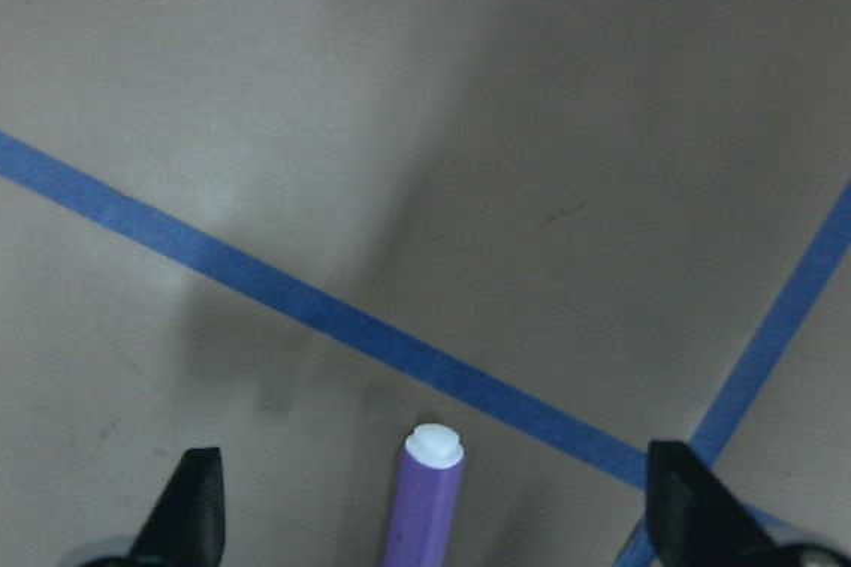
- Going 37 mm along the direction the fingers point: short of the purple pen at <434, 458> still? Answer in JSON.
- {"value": false}
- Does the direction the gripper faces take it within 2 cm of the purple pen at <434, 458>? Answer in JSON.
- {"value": true}
